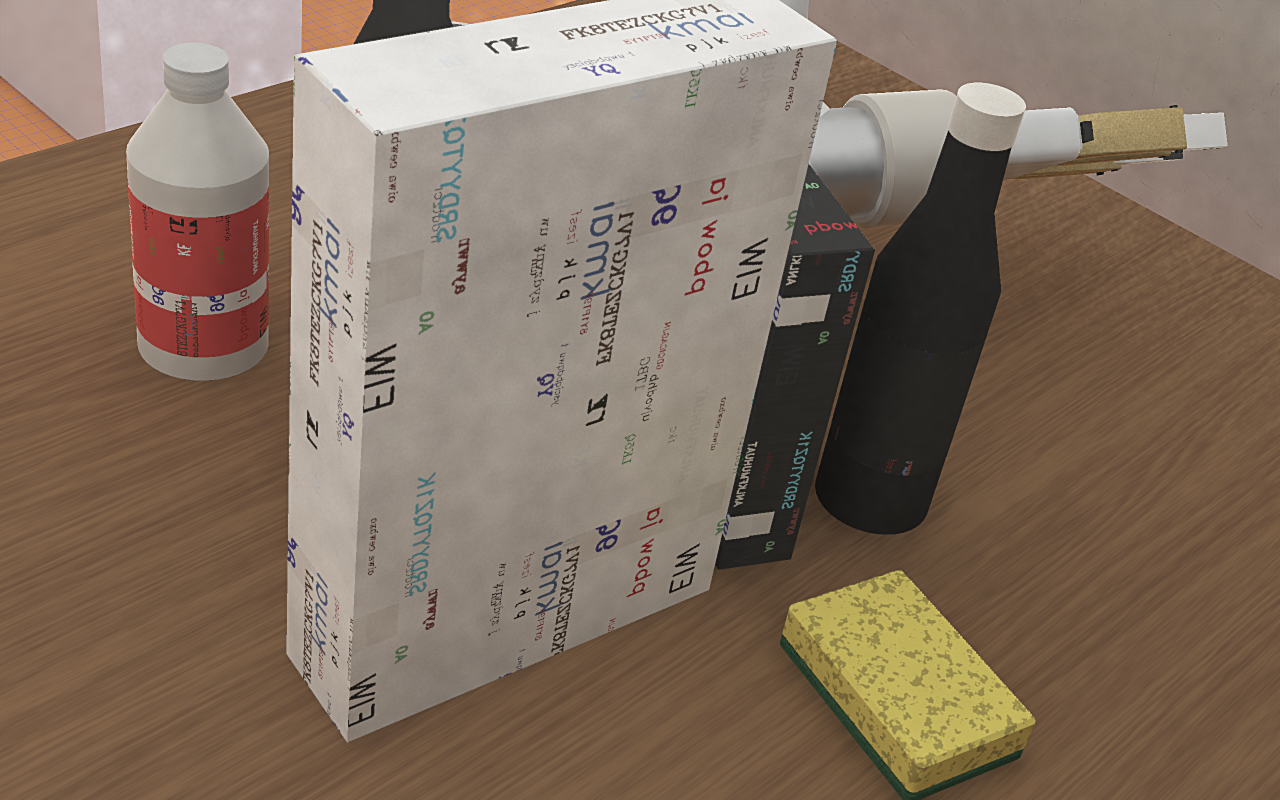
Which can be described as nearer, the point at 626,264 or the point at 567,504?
the point at 626,264

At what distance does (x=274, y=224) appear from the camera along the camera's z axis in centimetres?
97.4

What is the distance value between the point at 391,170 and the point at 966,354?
344mm

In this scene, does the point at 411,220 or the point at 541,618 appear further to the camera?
the point at 541,618

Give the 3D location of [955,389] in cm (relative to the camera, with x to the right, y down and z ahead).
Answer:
(15.0, -0.5, 78.1)

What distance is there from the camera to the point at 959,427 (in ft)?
2.993

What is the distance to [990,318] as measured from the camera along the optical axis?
766 millimetres

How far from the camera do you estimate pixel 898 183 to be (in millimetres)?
892

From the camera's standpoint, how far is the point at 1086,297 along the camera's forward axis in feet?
3.406

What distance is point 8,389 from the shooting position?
0.825 meters

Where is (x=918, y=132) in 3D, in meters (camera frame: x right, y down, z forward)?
(0.151, -0.145, 0.893)

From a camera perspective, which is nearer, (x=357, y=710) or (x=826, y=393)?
(x=357, y=710)

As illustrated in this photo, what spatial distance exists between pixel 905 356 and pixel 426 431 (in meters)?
0.264

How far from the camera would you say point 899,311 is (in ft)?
2.482

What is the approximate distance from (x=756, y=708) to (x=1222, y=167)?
64.8 centimetres

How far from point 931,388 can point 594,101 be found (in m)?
0.286

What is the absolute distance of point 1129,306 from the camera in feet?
3.402

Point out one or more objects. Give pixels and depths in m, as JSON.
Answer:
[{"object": "sponge", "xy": [906, 684], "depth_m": 0.717}]
